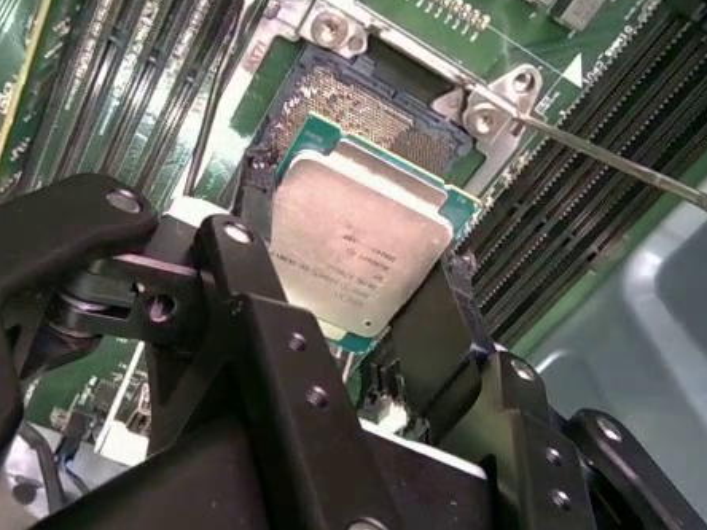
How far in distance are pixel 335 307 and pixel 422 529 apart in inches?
3.22

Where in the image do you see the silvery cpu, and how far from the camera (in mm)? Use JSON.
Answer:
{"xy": [354, 247], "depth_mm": 147}

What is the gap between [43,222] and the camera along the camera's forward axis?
8.8 centimetres

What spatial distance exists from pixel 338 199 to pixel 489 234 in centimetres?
6.4

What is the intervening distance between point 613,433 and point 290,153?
3.34 inches

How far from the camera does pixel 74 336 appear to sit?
0.10 m

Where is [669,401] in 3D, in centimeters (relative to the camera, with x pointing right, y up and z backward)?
(8.1, -3.5, -16.7)

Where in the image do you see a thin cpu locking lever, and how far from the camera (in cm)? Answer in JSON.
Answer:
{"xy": [624, 166], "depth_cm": 12.8}

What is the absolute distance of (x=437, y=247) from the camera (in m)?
0.15

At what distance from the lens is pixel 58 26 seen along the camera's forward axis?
131 mm

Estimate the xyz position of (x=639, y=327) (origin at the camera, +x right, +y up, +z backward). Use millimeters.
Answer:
(81, -18, -186)

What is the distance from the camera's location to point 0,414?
0.06 meters

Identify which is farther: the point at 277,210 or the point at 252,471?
the point at 277,210

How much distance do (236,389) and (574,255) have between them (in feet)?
0.45

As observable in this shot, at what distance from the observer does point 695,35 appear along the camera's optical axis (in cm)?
15.9

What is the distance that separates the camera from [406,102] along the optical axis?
6.42 inches

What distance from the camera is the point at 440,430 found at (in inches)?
4.97

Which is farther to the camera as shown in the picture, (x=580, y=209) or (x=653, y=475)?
(x=580, y=209)
